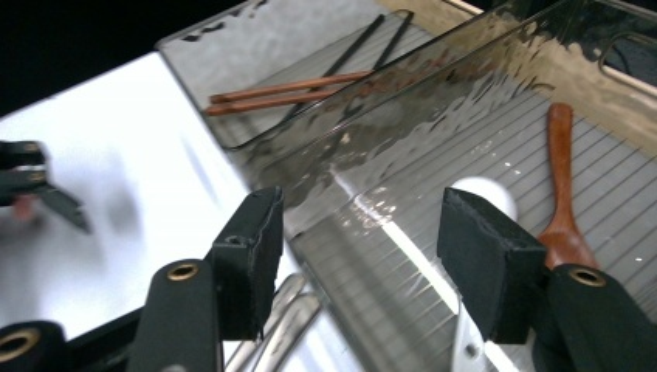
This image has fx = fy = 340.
Given pixel [197, 39] and pixel [319, 230], return the one closer to the camera. pixel [319, 230]
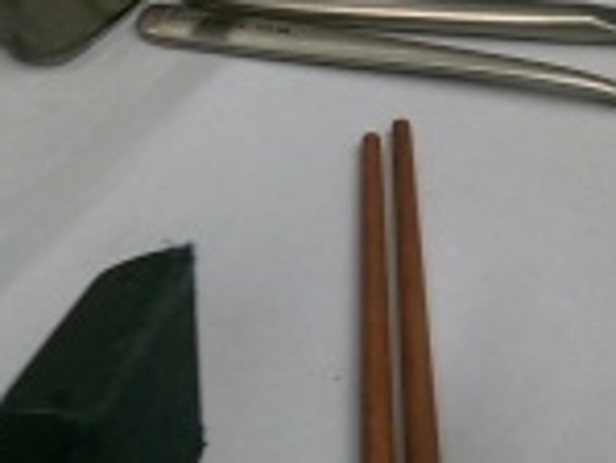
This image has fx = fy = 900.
Given pixel [47, 460] and pixel [274, 415], return the one closer to the camera. pixel [47, 460]
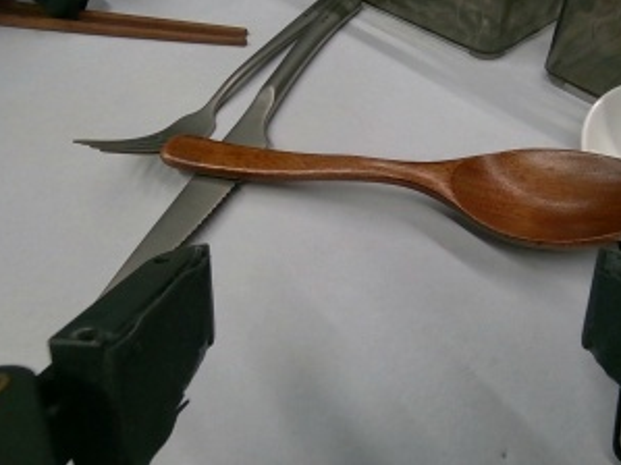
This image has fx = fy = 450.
Given pixel [435, 243] and pixel [410, 374], return the one closer to the camera. pixel [410, 374]
